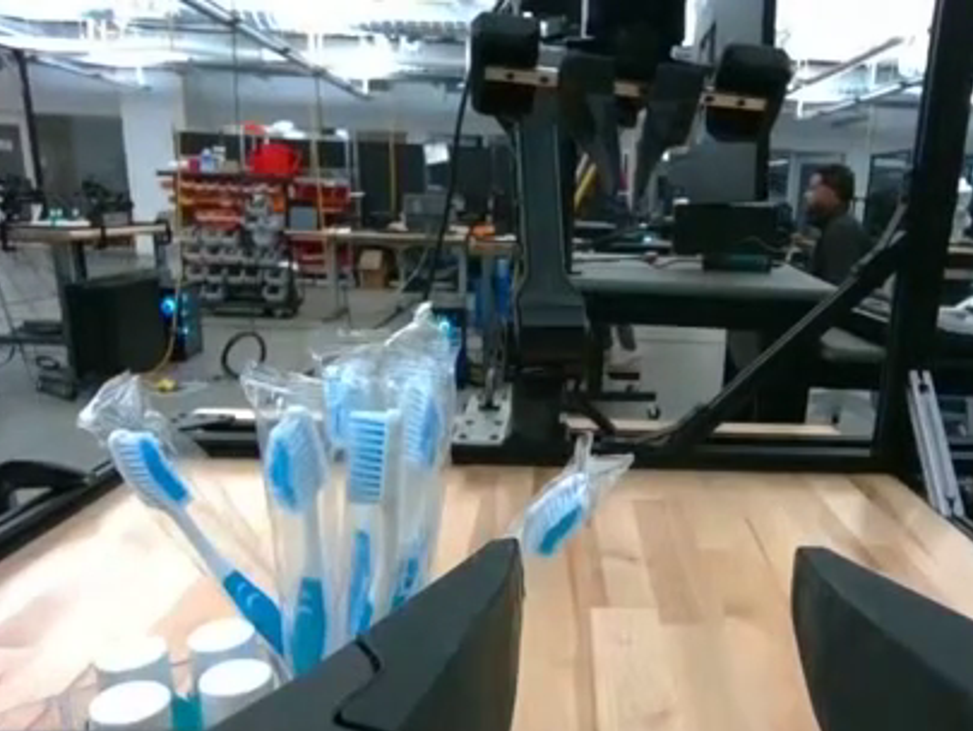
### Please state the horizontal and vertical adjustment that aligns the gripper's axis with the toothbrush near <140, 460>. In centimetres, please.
15.1 cm left, 3.4 cm down

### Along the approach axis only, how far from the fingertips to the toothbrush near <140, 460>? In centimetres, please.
12.9 cm

